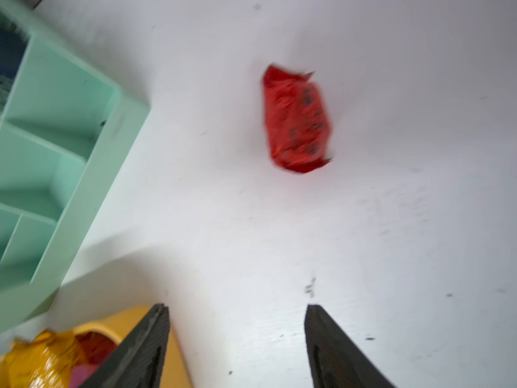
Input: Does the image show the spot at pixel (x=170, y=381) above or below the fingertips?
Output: Below.
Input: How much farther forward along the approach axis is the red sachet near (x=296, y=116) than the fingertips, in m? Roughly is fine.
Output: About 0.11 m.
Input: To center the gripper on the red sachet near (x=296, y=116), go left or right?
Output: Right.
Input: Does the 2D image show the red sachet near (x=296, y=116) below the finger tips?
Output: No.
